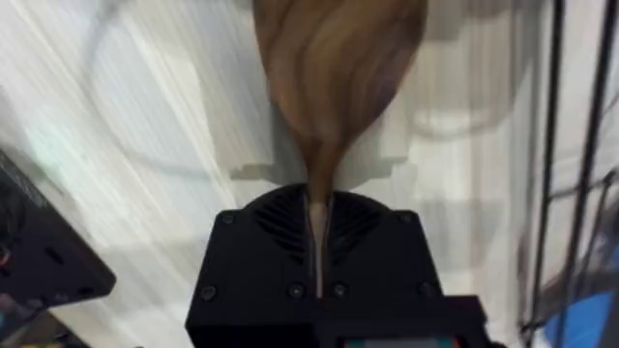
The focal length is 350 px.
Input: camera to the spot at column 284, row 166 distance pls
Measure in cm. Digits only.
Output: 19.8
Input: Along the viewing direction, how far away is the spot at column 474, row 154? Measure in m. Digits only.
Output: 0.196
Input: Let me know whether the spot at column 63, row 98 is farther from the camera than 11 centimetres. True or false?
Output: true
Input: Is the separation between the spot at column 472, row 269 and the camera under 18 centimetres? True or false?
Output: false
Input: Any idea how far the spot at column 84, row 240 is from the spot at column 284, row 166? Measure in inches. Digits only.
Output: 5.6
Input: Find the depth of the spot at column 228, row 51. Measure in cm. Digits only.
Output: 16.1
